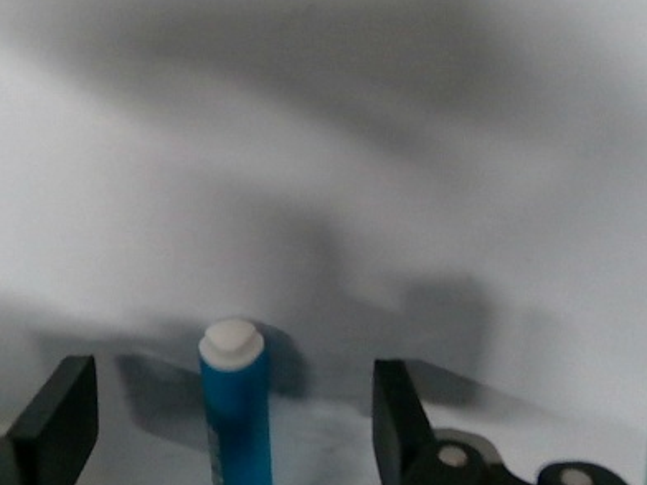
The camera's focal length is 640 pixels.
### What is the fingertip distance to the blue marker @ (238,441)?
around 14 mm

